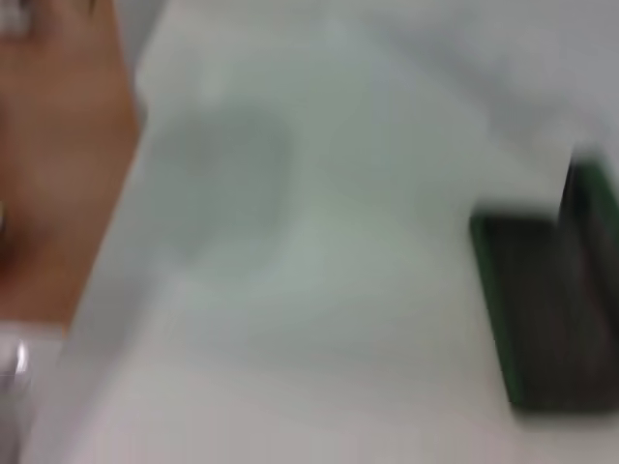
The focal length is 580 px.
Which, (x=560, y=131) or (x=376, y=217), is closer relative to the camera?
(x=376, y=217)

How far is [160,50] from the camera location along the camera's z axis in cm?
48.5

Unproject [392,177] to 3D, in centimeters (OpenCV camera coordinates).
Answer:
(5.6, -4.2, 43.0)

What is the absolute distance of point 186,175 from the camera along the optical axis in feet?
1.336

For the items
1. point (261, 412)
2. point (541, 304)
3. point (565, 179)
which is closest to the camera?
point (261, 412)

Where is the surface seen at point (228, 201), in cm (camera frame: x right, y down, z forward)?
(-5.9, -2.2, 39.8)

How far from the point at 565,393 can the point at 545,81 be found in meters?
0.297

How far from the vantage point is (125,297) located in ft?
1.133

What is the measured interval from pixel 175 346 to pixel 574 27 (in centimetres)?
49.9

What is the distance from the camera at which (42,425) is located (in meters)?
0.298

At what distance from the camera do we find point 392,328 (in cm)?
35.8

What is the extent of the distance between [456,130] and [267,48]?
0.175 m

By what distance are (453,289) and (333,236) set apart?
86 mm

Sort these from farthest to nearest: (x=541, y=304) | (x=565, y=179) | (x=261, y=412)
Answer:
(x=565, y=179) → (x=541, y=304) → (x=261, y=412)

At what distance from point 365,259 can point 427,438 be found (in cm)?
11.8

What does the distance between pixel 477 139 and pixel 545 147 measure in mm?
56

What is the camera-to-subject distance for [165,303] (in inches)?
13.66

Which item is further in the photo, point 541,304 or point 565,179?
point 565,179

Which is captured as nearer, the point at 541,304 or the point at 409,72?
the point at 541,304

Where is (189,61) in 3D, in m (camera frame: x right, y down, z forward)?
(-0.103, -0.141, 0.481)

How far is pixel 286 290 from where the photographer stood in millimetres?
363

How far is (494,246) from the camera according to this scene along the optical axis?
1.321 ft

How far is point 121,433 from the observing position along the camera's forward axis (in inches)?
11.86
